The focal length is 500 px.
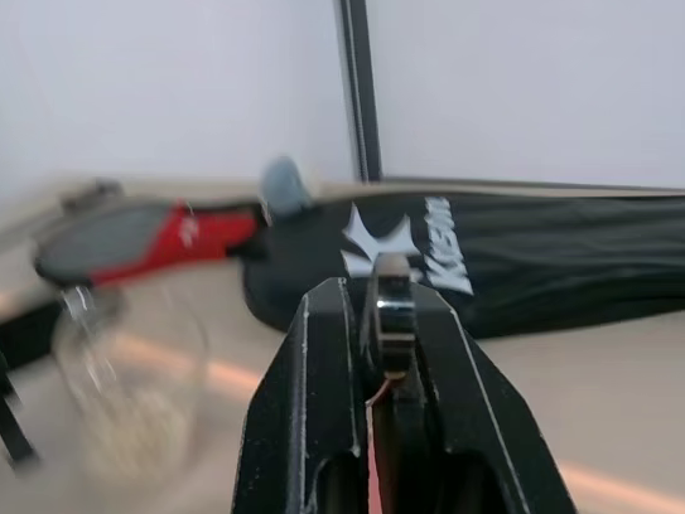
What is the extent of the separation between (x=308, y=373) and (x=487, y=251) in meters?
0.37

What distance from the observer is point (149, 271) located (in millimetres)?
505

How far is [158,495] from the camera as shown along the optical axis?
0.29 metres

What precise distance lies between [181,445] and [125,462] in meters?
0.04

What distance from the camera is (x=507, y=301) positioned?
35.9 cm

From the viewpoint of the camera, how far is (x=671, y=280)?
35.1 cm

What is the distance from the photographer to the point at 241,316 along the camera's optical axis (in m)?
0.43

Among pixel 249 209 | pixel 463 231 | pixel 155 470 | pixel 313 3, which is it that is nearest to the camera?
pixel 155 470

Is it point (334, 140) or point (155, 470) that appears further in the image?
point (334, 140)

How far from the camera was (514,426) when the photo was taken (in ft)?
0.20

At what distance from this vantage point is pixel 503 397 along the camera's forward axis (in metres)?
0.07

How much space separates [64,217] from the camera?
2.224 feet

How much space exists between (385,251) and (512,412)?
14.98 inches

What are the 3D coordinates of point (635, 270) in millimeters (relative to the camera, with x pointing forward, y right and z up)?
(356, 205, -9)

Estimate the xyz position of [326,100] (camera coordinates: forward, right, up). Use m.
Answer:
(0.816, -0.027, 0.260)

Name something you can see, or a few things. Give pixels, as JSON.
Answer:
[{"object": "spoon", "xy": [392, 308]}]

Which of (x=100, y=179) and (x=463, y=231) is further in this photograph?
(x=100, y=179)

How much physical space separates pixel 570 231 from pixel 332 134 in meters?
0.50
